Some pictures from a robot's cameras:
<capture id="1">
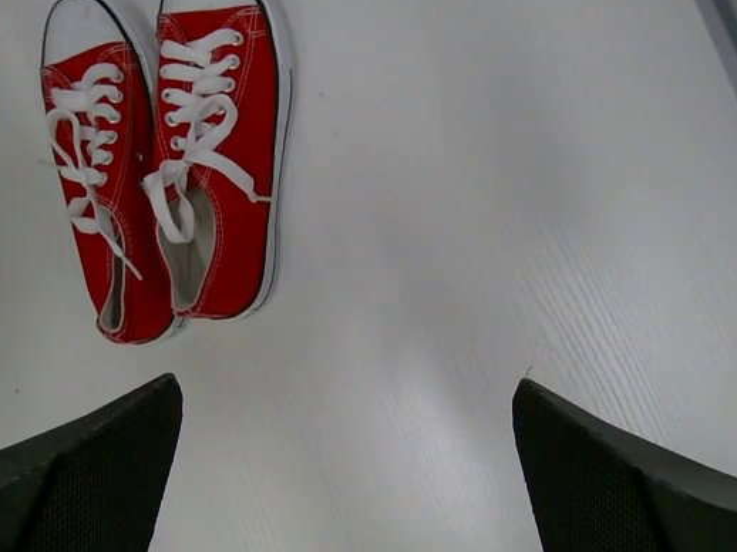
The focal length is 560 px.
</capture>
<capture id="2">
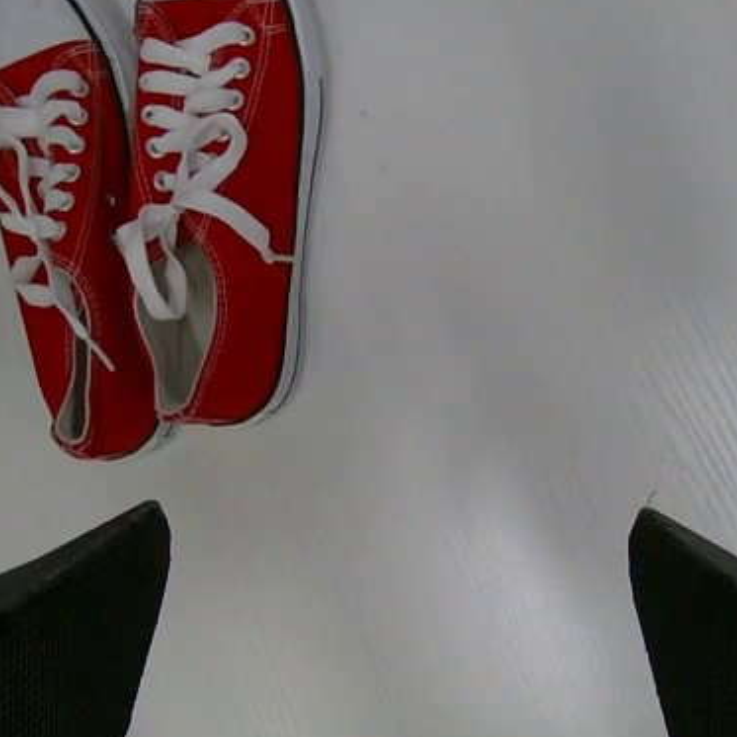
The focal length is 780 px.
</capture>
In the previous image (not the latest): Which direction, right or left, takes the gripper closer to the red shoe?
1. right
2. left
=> 2. left
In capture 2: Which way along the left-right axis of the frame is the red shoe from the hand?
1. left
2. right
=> 1. left
